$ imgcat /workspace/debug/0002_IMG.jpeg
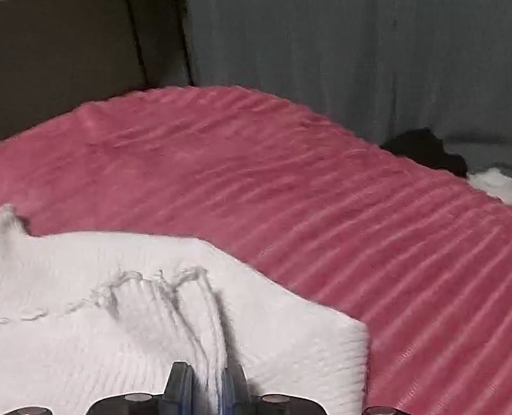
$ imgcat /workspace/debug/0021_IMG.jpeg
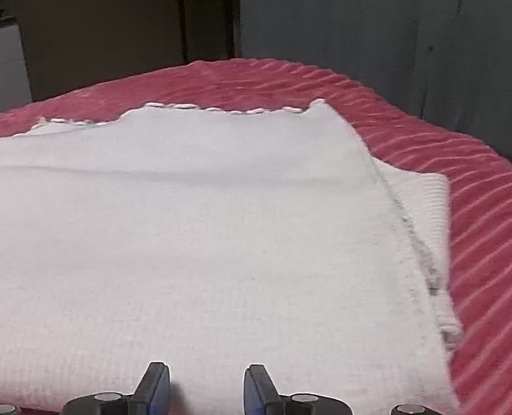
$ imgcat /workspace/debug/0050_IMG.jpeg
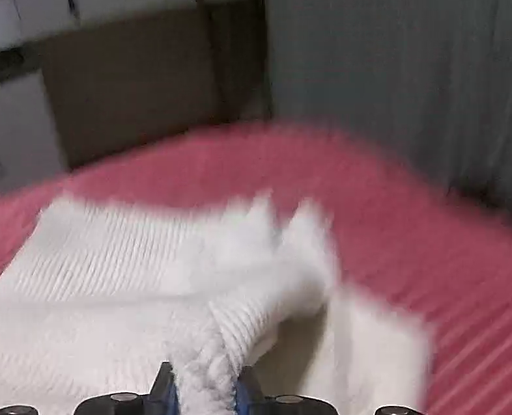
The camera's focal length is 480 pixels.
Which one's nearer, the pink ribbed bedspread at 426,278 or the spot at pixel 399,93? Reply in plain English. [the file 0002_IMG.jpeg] That's the pink ribbed bedspread at 426,278.
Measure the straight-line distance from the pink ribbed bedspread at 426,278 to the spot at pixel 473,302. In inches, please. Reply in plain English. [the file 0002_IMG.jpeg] Roughly 1 inch in a straight line.
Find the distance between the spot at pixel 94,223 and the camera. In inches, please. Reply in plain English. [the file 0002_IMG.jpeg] It's roughly 11 inches from the lens.
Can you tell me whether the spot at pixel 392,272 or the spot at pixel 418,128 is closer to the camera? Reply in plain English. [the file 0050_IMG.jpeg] That would be the spot at pixel 392,272.
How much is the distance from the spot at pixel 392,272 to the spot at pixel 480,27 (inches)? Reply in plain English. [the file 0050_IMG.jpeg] About 33 inches.
